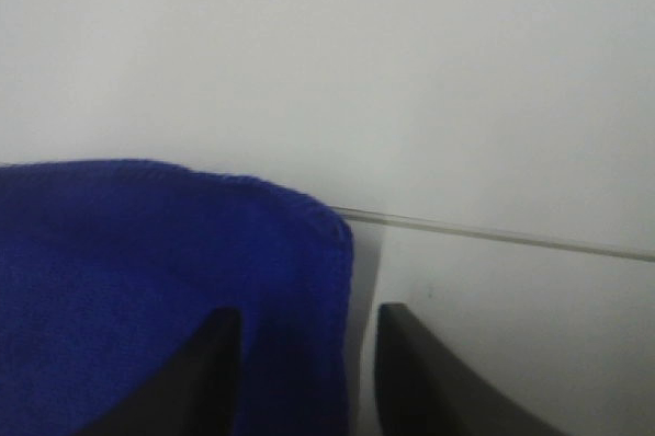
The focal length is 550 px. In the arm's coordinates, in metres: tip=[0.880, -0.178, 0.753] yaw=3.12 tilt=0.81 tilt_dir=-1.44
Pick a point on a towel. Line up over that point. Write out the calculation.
Towel: pixel (119, 289)
Going straight down, the gripper lands at: (316, 361)
Gap right in the image: about -0.055 m
Gap up in the image: about 0.022 m
Image right, in the arm's axes = (cos(yaw), sin(yaw)) = (cos(3.12), sin(3.12)) = (-1.000, 0.022)
Image up, in the arm's axes = (-sin(yaw), cos(yaw)) = (-0.022, -1.000)
Move = gap right * image right + gap up * image up = -0.055 * (-1.000, 0.022) + 0.022 * (-0.022, -1.000) = (0.055, -0.023) m
New position = tip + move = (0.880, -0.178) + (0.055, -0.023) = (0.935, -0.201) m
Distance to move = sqrt(0.055^2 + (-0.023)^2) = 0.060 m
Lined up before moving (within 0.02 m)? 0.060 >= 0.02, so no
